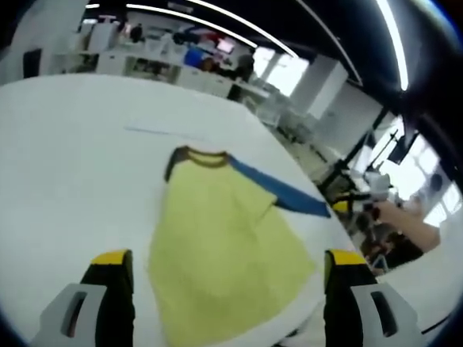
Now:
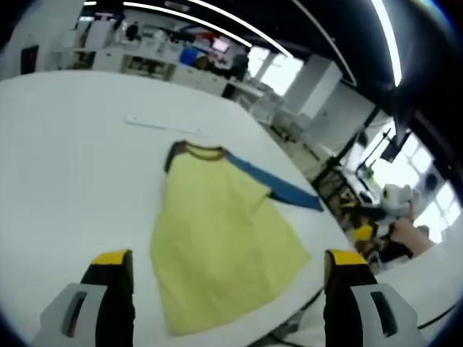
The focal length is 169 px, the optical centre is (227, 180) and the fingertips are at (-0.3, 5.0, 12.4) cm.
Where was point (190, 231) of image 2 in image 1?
[191, 244]
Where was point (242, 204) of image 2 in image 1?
[247, 212]
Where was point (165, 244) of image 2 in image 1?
[164, 257]
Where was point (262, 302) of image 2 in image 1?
[264, 318]
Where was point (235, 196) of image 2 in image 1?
[239, 205]
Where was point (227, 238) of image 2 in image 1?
[230, 250]
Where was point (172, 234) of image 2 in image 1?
[171, 247]
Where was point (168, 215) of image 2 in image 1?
[167, 225]
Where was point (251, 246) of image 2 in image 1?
[255, 257]
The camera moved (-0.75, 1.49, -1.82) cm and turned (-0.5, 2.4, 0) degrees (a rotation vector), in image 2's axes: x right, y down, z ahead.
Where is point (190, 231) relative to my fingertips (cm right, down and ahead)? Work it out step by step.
In image 1: (191, 244)
Lens distortion: too large to triangulate
Estimated depth ≈ 27.2 cm
Right of the camera ≈ -6.3 cm
Down from the camera ≈ 8.6 cm
From the fingertips = (right, down, depth) - fingertips = (-6.3, 8.6, 27.2) - (-0.3, 5.0, 12.4) = (-6.0, 3.6, 14.8) cm
Between the fingers? no
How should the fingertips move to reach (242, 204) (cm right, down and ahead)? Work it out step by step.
In image 1: (247, 212)
Lens distortion: small
Corrected for the turn = (247, 212) rotated by (0.5, -2.4, 0) degrees = (240, 210)
Shift in y = 210 - 204 = 6 px, too small to triangulate
Estimated depth ≈ 37.0 cm
Right of the camera ≈ 3.4 cm
Down from the camera ≈ 5.1 cm
From the fingertips = (right, down, depth) - fingertips = (3.4, 5.1, 37.0) - (-0.3, 5.0, 12.4) = (3.7, 0.1, 24.6) cm
Between the fingers? no
